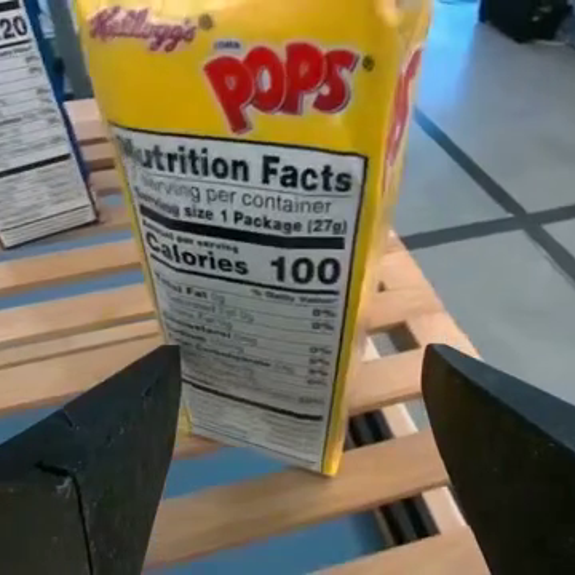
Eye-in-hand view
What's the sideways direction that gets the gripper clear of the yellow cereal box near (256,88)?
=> Right.
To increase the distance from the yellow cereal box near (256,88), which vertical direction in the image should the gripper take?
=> Down.
